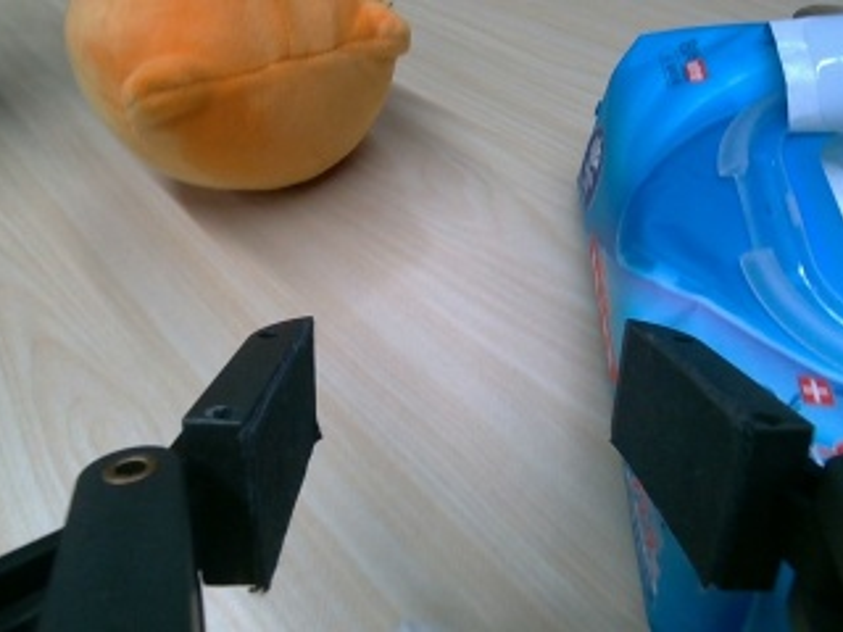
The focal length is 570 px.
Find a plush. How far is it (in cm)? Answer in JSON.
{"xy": [235, 85], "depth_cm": 19.8}
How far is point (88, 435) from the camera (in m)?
0.188
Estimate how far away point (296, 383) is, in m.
0.089
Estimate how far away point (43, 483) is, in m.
0.178
